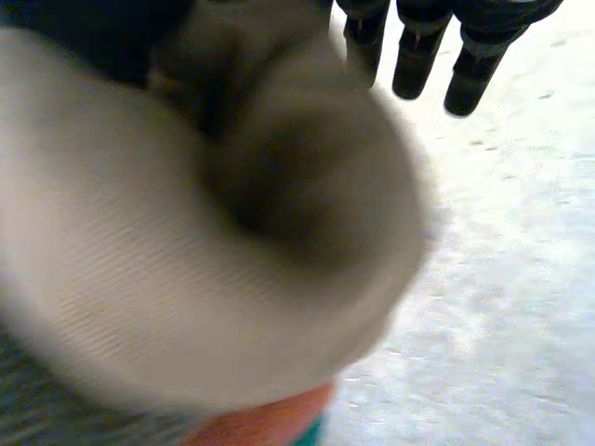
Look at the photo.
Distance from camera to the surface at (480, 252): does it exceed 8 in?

Yes.

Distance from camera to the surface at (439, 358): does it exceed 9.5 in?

Yes.

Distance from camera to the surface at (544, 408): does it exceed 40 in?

No.

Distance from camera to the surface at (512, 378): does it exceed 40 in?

No.

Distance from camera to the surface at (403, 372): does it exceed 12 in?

Yes.

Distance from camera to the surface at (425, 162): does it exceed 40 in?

No.

